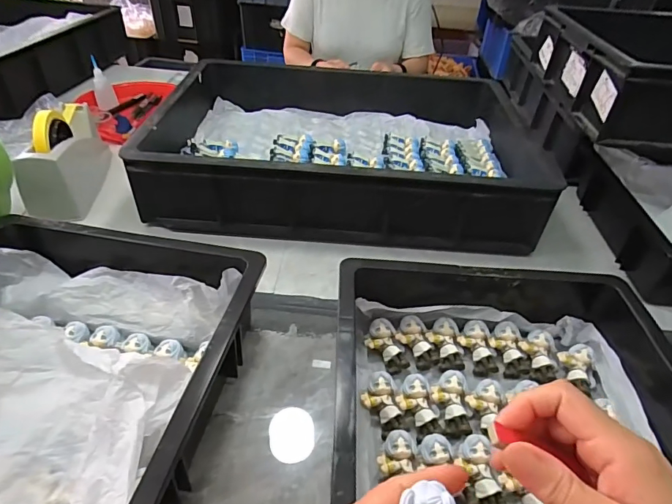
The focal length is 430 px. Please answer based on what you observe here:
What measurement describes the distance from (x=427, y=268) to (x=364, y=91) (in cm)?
53.1

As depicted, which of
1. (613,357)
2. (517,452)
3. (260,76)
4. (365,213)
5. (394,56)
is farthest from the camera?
(394,56)

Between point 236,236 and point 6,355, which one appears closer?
point 6,355

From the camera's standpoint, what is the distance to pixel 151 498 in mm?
279

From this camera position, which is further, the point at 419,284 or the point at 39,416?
the point at 419,284

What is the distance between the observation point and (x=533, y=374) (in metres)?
0.465

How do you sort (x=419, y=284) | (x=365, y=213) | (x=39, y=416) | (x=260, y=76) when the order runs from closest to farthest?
(x=39, y=416) → (x=419, y=284) → (x=365, y=213) → (x=260, y=76)

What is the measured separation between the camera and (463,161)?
727 millimetres

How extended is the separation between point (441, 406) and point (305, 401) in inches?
5.36

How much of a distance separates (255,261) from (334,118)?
516 millimetres

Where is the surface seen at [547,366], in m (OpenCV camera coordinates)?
(0.225, 0.122, 0.460)

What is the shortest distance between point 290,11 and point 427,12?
367 millimetres

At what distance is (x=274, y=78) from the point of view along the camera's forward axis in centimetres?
86.4

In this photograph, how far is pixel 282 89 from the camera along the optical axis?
87.3 centimetres

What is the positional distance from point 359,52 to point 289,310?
943 mm

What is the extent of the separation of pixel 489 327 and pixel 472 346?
0.116ft

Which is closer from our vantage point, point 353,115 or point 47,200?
point 47,200

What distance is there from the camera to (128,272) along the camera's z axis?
485 millimetres

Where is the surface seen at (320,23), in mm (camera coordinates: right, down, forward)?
(-41, -629, 1190)

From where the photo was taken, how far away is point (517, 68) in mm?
1058

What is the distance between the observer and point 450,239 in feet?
2.046

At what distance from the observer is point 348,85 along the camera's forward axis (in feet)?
2.872

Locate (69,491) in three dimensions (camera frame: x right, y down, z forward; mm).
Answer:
(-203, 183, 331)
